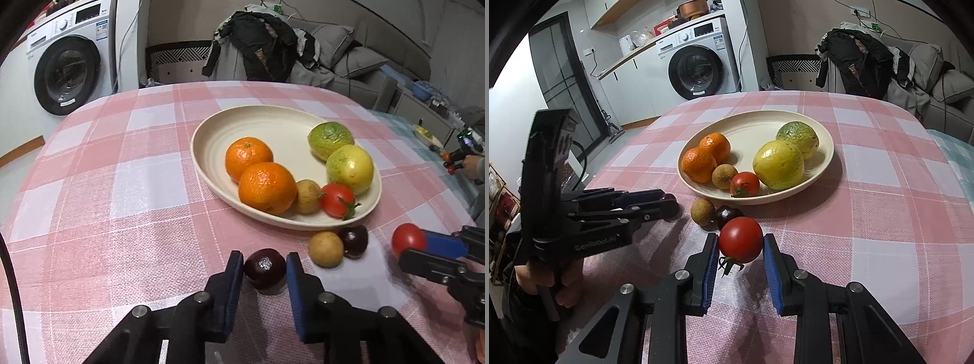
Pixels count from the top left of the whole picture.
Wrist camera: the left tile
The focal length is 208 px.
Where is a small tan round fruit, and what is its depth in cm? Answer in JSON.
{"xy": [307, 196], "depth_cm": 18.6}
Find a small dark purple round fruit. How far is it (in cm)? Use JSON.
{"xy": [265, 269], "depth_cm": 13.3}
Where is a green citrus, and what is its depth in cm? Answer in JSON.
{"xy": [330, 139], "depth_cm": 23.7}
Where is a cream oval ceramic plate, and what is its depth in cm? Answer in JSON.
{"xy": [216, 126], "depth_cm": 25.3}
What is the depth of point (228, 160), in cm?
19.8
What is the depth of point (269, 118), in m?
0.302
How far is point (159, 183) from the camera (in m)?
0.204
